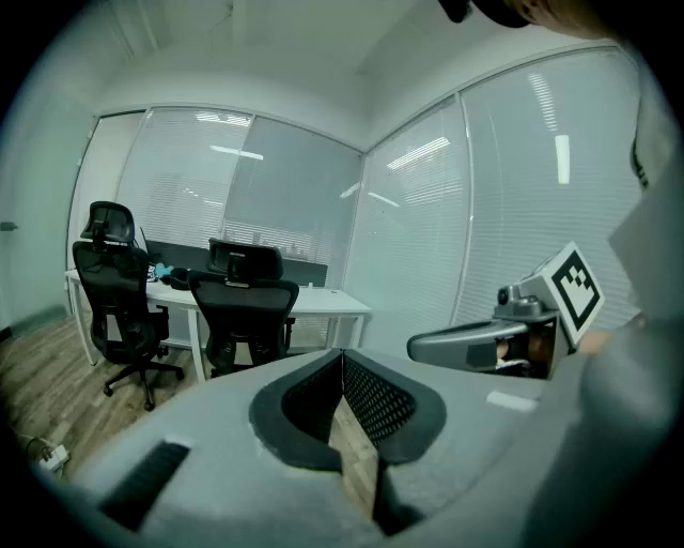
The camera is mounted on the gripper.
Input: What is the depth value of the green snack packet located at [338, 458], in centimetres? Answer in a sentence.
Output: I don't see any green snack packet in this image.
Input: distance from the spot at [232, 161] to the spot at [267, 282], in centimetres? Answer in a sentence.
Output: The distance separating the spot at [232, 161] and the spot at [267, 282] is roughly 133.8 cm.
